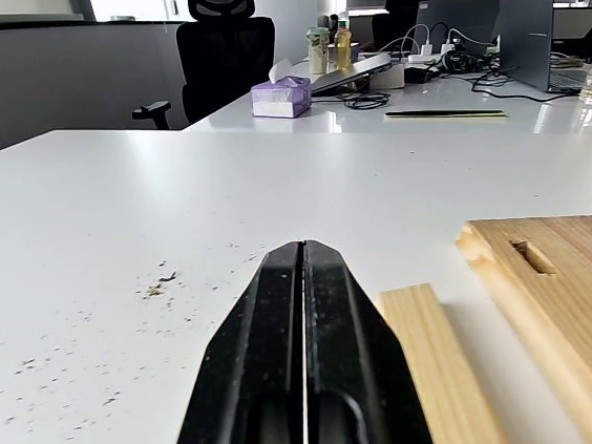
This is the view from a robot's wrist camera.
**Question:** Give the depth of the purple tissue box located at <287, 98> relative to the camera.
**Answer:** I'd say 25.7 inches.

**Question:** How wide must the gripper open to fit around the purple tissue box located at <287, 98>?
**Answer:** Maybe 3.0 inches.

**Question:** Length of the purple tissue box located at <287, 98> (longest side)?
**Answer:** It comes to about 5.0 inches.

